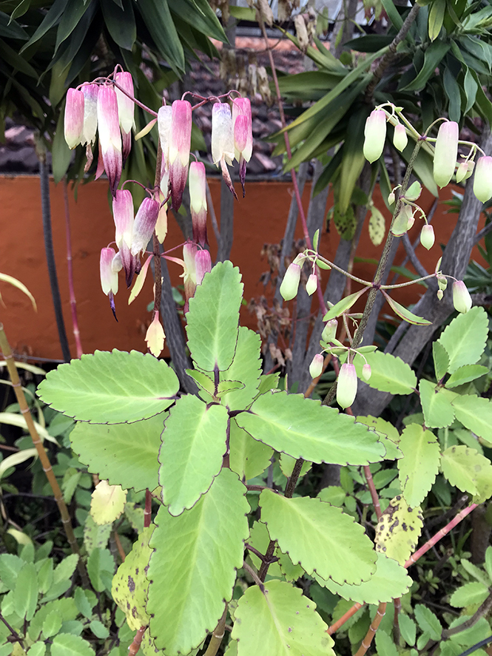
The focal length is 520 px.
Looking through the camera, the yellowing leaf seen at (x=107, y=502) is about 41.7 cm away.
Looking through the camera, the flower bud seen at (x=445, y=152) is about 28.4 cm away.
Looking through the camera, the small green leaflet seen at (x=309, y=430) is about 29.1 cm away.
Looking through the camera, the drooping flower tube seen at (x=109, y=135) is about 30.2 cm away.
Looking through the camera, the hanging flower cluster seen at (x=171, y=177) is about 30.3 cm away.
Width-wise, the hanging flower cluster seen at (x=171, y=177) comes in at 9.5 cm.
